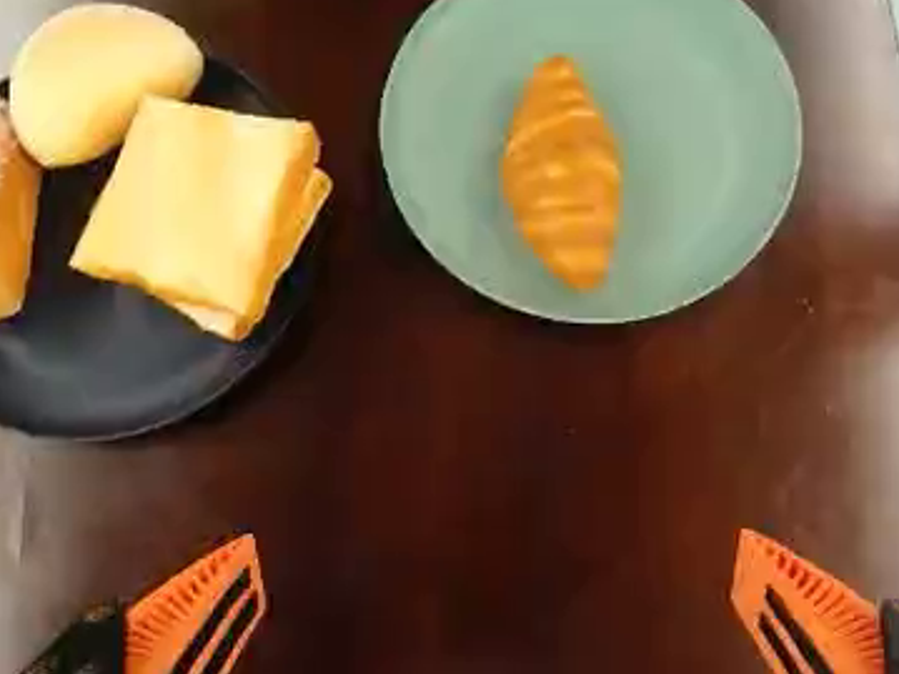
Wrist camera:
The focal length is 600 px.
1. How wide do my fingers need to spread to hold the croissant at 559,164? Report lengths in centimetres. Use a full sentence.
The croissant at 559,164 measures 6.6 cm across.
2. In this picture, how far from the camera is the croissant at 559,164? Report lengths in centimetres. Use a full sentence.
In camera coordinates, the croissant at 559,164 has a depth of 32.8 cm.
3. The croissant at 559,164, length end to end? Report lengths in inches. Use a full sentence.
The span of the croissant at 559,164 along its longest direction is 5.2 in.
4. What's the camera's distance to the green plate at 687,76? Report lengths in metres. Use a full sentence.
Along the camera's viewing axis, the green plate at 687,76 is 0.378 m out.
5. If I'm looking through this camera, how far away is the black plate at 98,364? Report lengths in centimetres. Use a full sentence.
From the lens, the black plate at 98,364 is about 35.6 cm away.
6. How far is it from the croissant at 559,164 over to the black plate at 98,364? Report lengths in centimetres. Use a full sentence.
A straight line from the croissant at 559,164 to the black plate at 98,364 would be 29.4 cm long.
